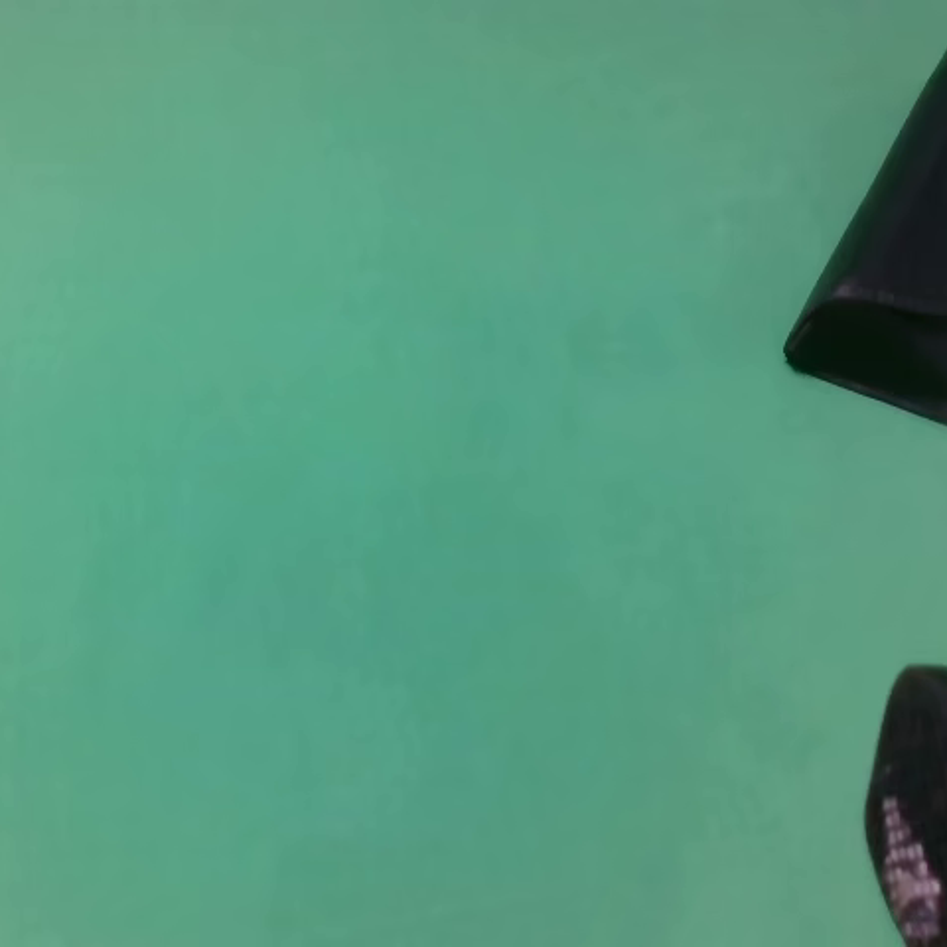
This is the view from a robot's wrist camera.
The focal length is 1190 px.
How far away is the black case at [888, 277] from the hand's fingertips, in centimetres? Digits only.
35.3
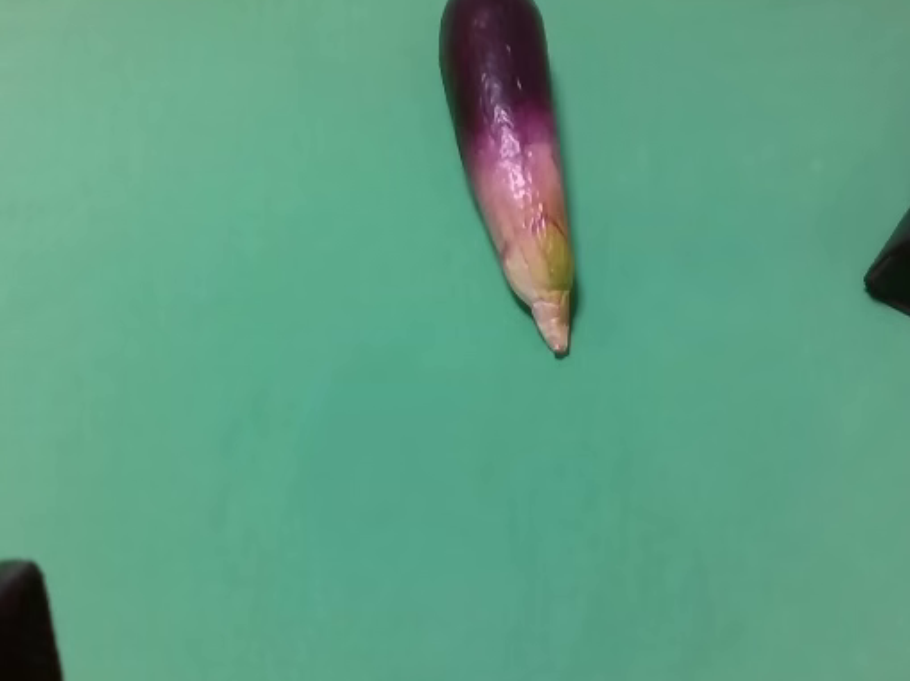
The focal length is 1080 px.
How far away is the eggplant from the hand's fingertips, in centimetres? Digits only.
30.9
